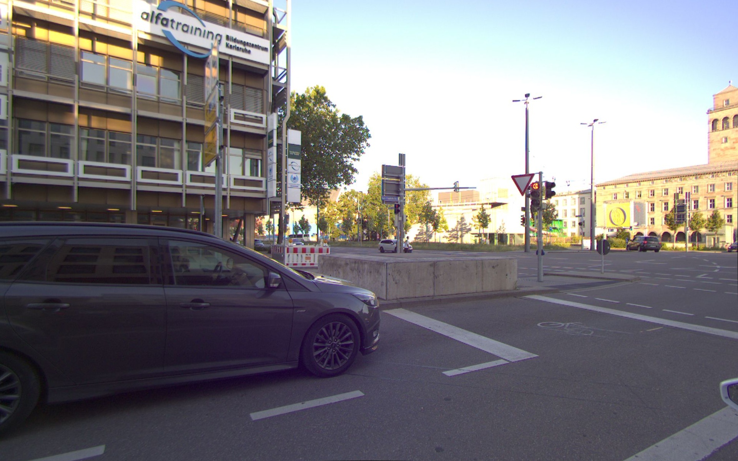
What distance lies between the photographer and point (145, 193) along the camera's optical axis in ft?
72.3

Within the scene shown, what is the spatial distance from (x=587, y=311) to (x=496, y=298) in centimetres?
178

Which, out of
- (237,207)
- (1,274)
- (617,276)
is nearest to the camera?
(1,274)

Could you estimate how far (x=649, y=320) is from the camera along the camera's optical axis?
21.8 feet

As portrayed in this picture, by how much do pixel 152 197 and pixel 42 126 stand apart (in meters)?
5.89

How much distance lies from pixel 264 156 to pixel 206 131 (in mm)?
16764

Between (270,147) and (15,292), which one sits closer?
(15,292)

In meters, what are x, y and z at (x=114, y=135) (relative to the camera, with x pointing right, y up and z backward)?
(-15.54, 5.69, -22.83)

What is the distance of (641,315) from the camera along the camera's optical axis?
22.9ft

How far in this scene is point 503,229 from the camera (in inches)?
3067

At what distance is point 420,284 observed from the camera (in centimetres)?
807

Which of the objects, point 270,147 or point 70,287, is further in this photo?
point 270,147

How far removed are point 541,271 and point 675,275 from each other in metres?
4.42

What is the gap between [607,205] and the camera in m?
73.1

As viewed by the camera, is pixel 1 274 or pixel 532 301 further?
pixel 532 301

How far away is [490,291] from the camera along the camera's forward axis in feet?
28.8

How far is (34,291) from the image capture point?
2.66 m

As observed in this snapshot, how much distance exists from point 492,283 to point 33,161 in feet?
75.4

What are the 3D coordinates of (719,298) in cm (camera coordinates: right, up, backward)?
(808, -147, -880)

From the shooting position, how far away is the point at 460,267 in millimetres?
8633

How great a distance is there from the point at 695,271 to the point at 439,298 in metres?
13.1

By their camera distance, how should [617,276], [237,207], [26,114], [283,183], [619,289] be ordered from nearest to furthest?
[619,289]
[617,276]
[26,114]
[237,207]
[283,183]

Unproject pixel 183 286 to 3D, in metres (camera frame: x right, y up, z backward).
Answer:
(-1.70, -0.46, -3.41)
